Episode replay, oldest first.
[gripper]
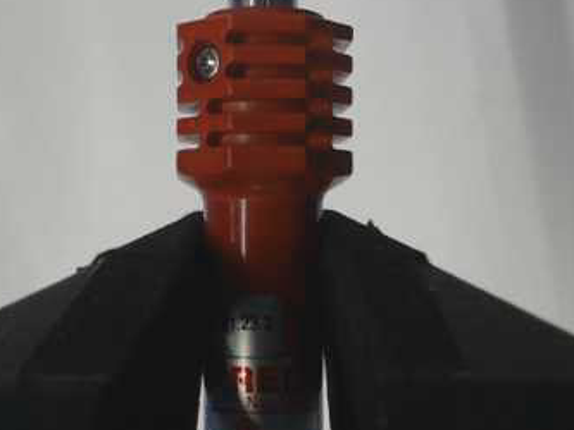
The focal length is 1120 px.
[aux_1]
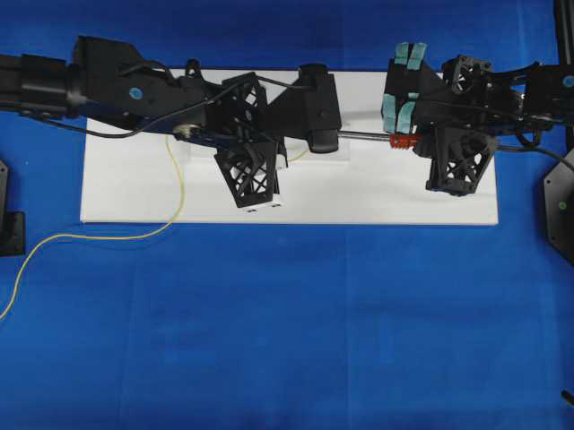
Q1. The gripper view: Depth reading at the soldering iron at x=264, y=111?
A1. 5.7 inches

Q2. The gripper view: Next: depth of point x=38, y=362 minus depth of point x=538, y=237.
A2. -7.1 inches

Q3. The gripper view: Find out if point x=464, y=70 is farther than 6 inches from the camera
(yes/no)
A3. Yes

